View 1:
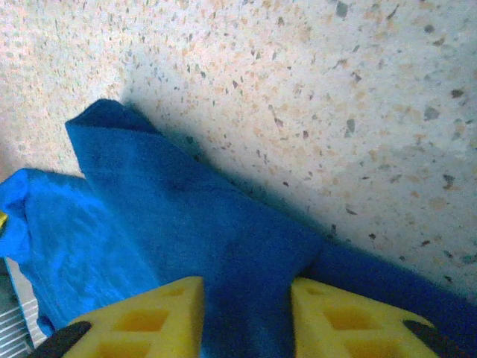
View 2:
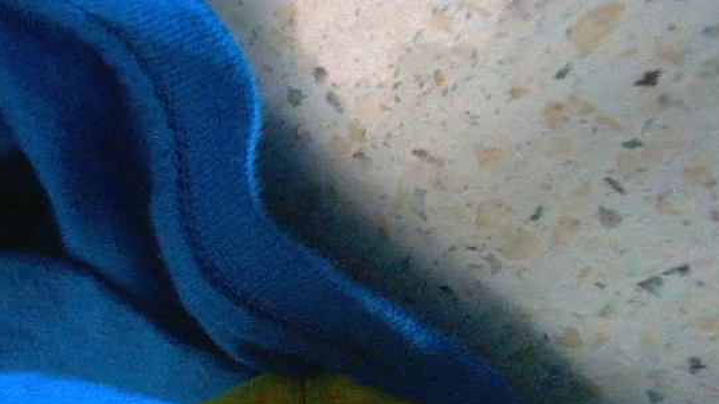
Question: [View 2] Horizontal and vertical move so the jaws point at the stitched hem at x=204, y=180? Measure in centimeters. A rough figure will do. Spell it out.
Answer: One centimetre to the left / four centimetres up.

